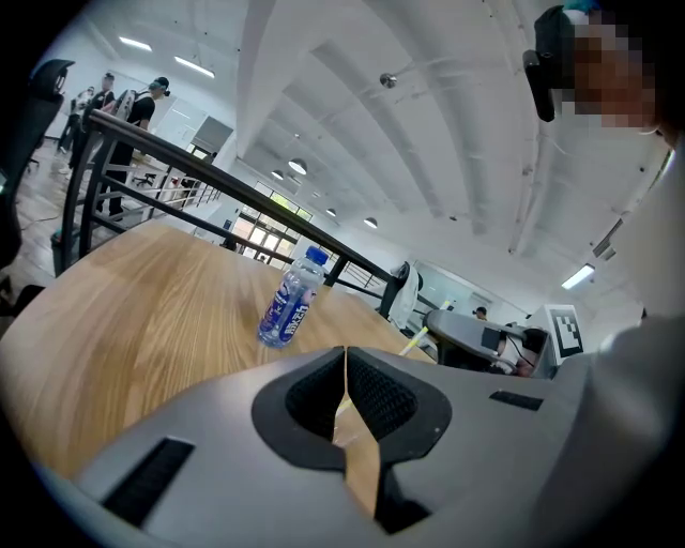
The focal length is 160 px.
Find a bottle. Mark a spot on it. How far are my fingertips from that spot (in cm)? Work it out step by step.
Where the fingertips would meet: pixel (355, 345), depth ≈ 11.0 cm
Bottle: pixel (287, 301), depth ≈ 26.6 cm
Ahead = object depth − fingertip depth = 26.6 − 11.0 = 15.6 cm
Right of the fingertips ≈ -10.5 cm
Down from the fingertips ≈ -0.2 cm
Straight-line distance = √(ahead² + right² + down²) = √(15.6² + (-10.5)² + (-0.2)²) = 18.8 cm
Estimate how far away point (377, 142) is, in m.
3.400
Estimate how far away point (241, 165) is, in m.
5.024
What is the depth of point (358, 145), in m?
3.758
